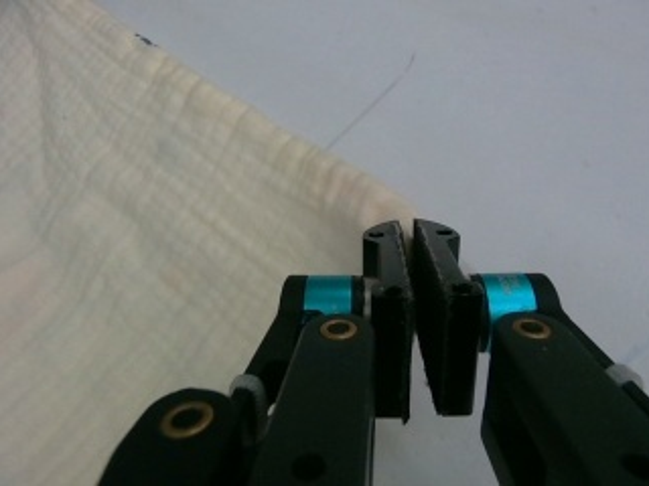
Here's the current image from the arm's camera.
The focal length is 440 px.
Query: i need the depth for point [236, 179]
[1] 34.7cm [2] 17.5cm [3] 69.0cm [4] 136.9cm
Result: 2
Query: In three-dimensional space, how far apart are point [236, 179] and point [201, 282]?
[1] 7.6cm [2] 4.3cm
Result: 2
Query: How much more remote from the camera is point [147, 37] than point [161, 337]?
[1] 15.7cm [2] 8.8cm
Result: 2
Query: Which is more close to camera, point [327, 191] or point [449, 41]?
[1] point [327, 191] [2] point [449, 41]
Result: 1
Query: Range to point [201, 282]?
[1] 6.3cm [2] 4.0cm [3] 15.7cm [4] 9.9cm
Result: 3
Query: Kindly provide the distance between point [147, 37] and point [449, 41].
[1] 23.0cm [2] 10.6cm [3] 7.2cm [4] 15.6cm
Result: 4
